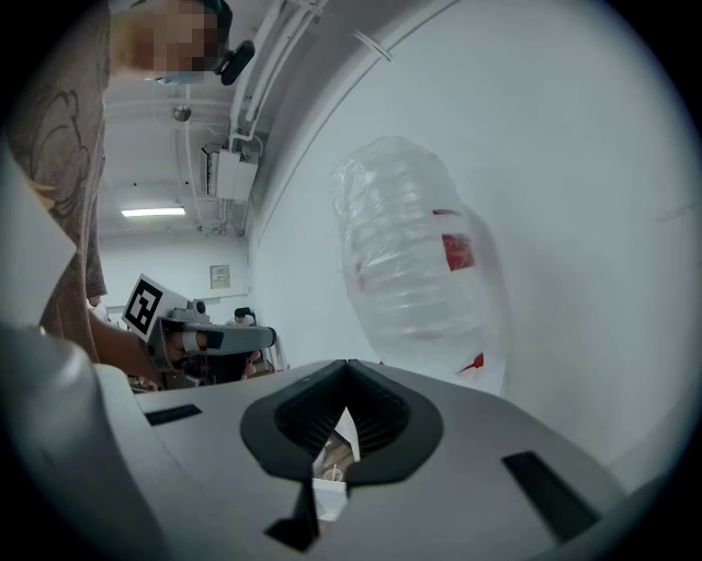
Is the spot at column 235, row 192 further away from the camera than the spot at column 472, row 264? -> Yep.
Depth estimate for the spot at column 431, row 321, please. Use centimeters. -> About 23.5 cm.
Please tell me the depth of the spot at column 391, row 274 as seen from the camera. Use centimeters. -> About 27.0 cm.
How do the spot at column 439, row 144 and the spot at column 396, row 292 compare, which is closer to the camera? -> The spot at column 396, row 292.
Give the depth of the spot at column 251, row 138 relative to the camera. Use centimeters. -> About 128.7 cm.
